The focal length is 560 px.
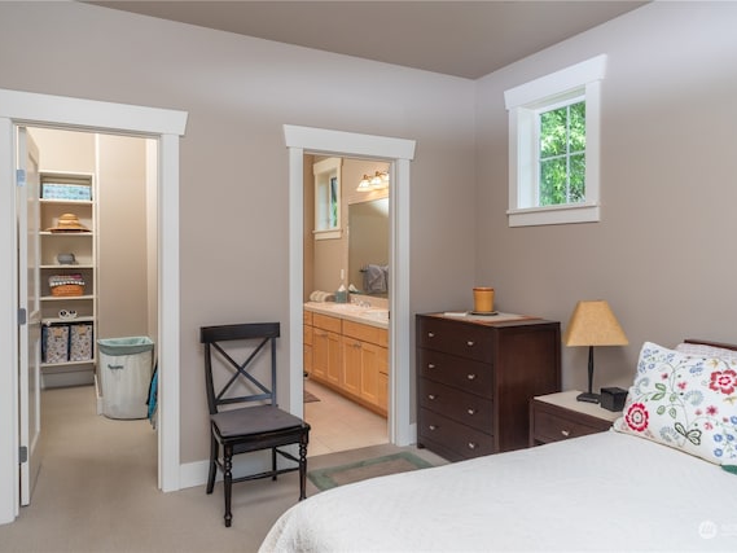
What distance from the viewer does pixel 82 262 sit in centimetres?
580

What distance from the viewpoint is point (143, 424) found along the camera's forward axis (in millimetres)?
4509

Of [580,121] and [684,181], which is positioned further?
[580,121]

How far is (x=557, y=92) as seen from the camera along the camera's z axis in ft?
11.2

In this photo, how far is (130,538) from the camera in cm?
264

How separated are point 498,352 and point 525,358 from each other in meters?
0.22

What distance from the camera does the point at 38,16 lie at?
285cm

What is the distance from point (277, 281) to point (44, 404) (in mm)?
2985

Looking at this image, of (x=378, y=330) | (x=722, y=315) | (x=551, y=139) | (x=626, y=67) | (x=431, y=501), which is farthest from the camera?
(x=378, y=330)

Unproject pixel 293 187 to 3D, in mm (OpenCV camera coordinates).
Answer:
(-462, -552, 3490)

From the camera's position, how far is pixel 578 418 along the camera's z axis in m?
2.70

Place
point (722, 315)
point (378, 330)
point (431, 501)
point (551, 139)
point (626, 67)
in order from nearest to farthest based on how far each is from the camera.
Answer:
point (431, 501) < point (722, 315) < point (626, 67) < point (551, 139) < point (378, 330)

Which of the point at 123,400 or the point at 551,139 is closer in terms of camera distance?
the point at 551,139

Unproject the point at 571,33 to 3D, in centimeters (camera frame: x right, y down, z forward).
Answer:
(119, -142, 327)

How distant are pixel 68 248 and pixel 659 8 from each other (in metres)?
5.48

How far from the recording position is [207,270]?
129 inches

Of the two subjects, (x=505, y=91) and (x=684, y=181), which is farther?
(x=505, y=91)

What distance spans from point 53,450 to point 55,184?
2.86m

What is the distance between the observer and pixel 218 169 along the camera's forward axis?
10.8 ft

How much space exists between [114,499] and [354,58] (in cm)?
298

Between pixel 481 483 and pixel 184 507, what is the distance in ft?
6.19

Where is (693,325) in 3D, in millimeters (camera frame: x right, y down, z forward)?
(1556, 235, 2669)

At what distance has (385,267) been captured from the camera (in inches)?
209
